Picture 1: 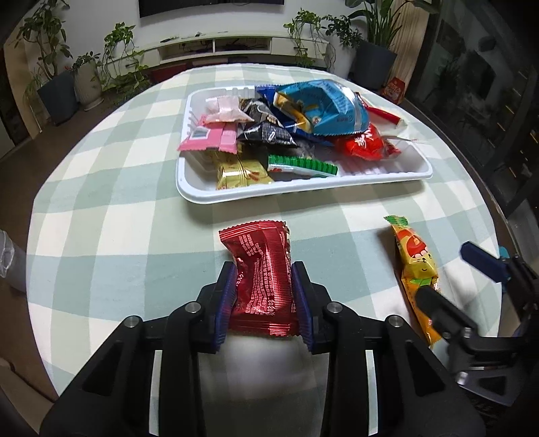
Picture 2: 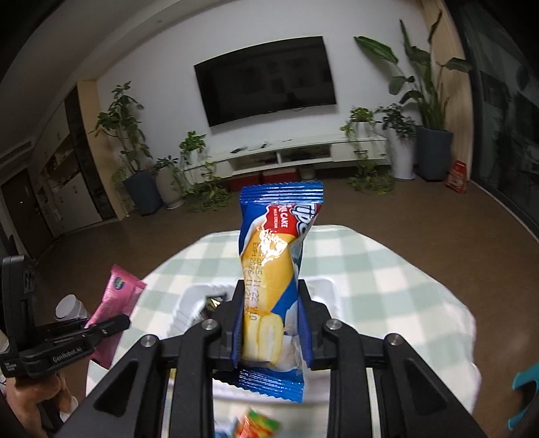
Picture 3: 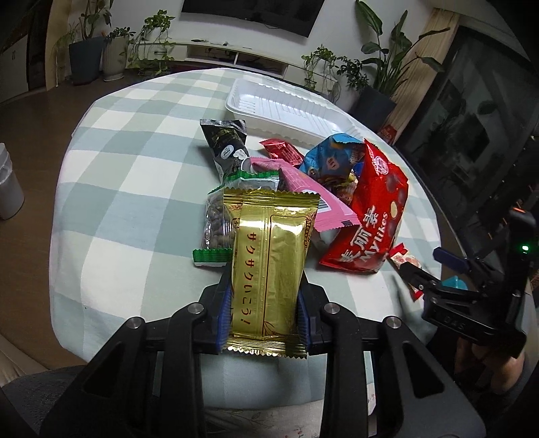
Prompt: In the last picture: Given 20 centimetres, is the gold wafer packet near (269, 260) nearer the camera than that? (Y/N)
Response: Y

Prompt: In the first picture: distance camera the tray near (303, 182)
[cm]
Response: 15.6

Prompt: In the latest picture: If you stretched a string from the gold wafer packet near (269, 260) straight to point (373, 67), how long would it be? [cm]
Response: 280.2

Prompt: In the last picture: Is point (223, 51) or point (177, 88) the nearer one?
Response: point (177, 88)

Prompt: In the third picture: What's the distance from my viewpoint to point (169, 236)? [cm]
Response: 15.7

